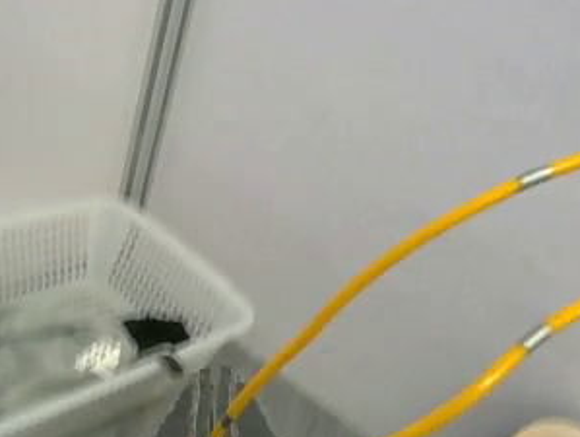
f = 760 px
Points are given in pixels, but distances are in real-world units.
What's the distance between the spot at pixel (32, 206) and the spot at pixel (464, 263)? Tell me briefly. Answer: Close to 482 millimeters.
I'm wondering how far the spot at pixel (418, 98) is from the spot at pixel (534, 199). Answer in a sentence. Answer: That's roughly 147 millimeters.
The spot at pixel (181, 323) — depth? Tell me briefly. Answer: Around 833 millimeters.
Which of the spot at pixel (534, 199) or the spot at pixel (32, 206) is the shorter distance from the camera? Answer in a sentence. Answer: That's the spot at pixel (534, 199).
